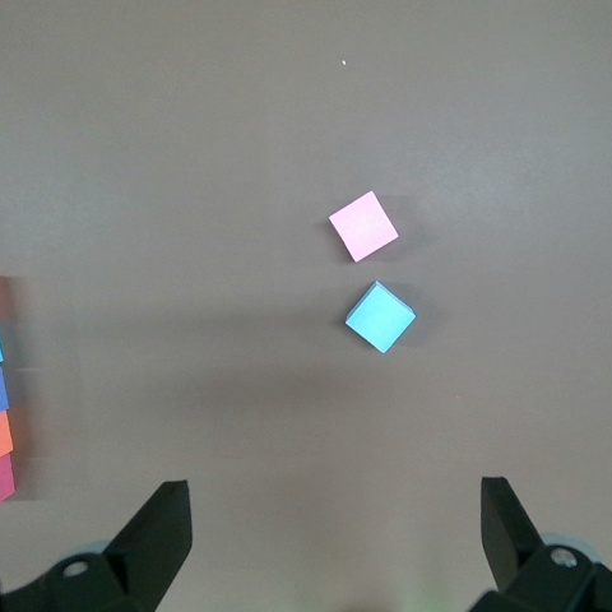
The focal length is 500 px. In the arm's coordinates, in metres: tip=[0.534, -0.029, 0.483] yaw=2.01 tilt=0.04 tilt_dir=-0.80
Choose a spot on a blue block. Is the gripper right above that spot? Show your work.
Blue block: pixel (379, 318)
Where the gripper would land: (370, 311)
Offset right in the image ~ 0.010 m
Offset up in the image ~ -0.008 m
Image right, in the arm's axes = (cos(yaw), sin(yaw)) = (cos(2.01), sin(2.01)) = (-0.425, 0.905)
Image up, in the arm's axes = (-sin(yaw), cos(yaw)) = (-0.905, -0.425)
Move = offset right * image right + offset up * image up = 0.010 * (-0.425, 0.905) + (-0.008) * (-0.905, -0.425) = (0.003, 0.012) m
New position = tip + move = (0.534, -0.029) + (0.003, 0.012) = (0.537, -0.017) m
Length of the move = sqrt(0.003**2 + 0.012**2) = 0.012 m
Lined up (within 0.02 m)? 0.012 < 0.02, so yes
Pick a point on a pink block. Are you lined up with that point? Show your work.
Pink block: pixel (364, 226)
Where the gripper would land: (370, 311)
Offset right in the image ~ -0.006 m
Offset up in the image ~ 0.100 m
Image right, in the arm's axes = (cos(yaw), sin(yaw)) = (cos(2.01), sin(2.01)) = (-0.425, 0.905)
Image up, in the arm's axes = (-sin(yaw), cos(yaw)) = (-0.905, -0.425)
Move = offset right * image right + offset up * image up = -0.006 * (-0.425, 0.905) + 0.100 * (-0.905, -0.425) = (-0.088, -0.048) m
New position = tip + move = (0.534, -0.029) + (-0.088, -0.048) = (0.446, -0.077) m
Length of the move = sqrt((-0.088)**2 + (-0.048)**2) = 0.100 m
Lined up (within 0.02 m)? 0.100 >= 0.02, so no
